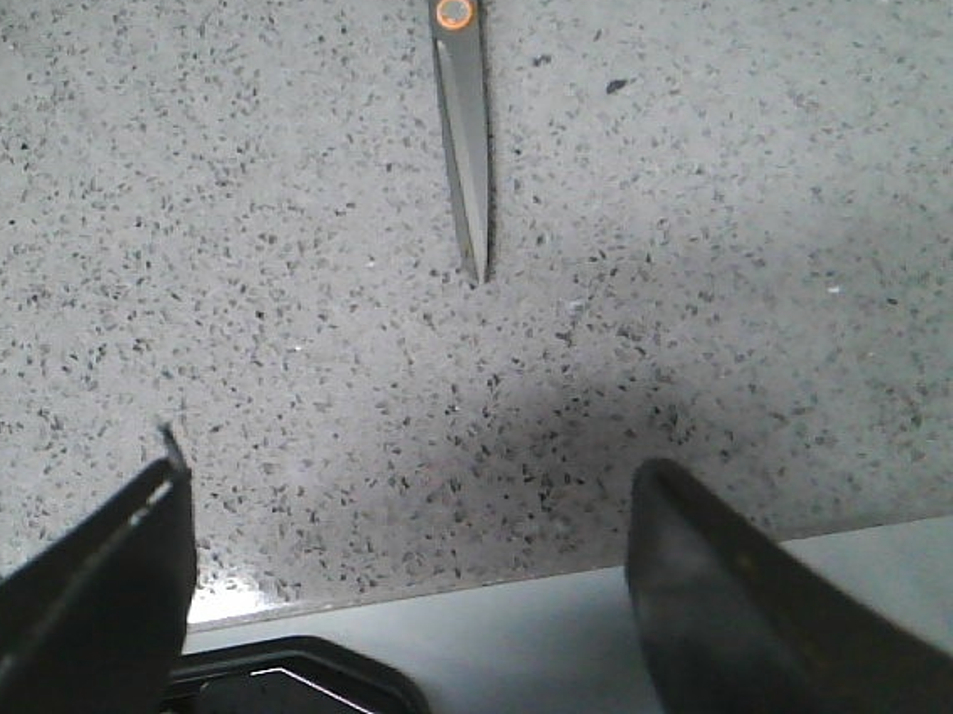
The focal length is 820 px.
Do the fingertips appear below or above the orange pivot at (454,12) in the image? below
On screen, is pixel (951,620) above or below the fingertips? below
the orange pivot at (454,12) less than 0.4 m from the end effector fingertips yep
